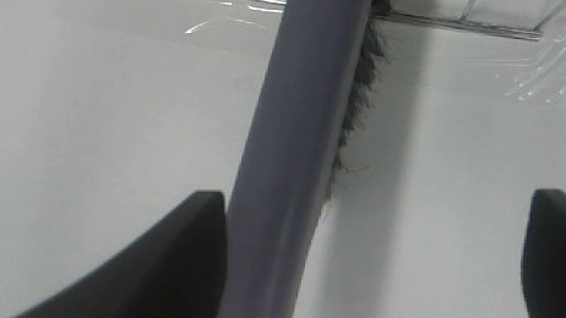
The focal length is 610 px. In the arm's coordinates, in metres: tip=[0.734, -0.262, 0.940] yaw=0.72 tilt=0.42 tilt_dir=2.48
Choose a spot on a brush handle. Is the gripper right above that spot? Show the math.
Brush handle: pixel (315, 111)
Where the gripper would land: (397, 158)
Offset right in the picture ~ -0.026 m
Offset up in the picture ~ 0.023 m
Picture right, in the arm's axes = (cos(yaw), sin(yaw)) = (cos(0.72), sin(0.72)) = (0.752, 0.659)
Picture up, in the arm's axes = (-sin(yaw), cos(yaw)) = (-0.659, 0.752)
Move = offset right * picture right + offset up * picture up = -0.026 * (0.752, 0.659) + 0.023 * (-0.659, 0.752) = (-0.035, 0.000) m
Target = tip + move = (0.734, -0.262) + (-0.035, 0.000) = (0.699, -0.262) m
Length of the move = sqrt((-0.035)**2 + 0.000**2) = 0.035 m
Lined up (within 0.02 m)? 0.035 >= 0.02, so no
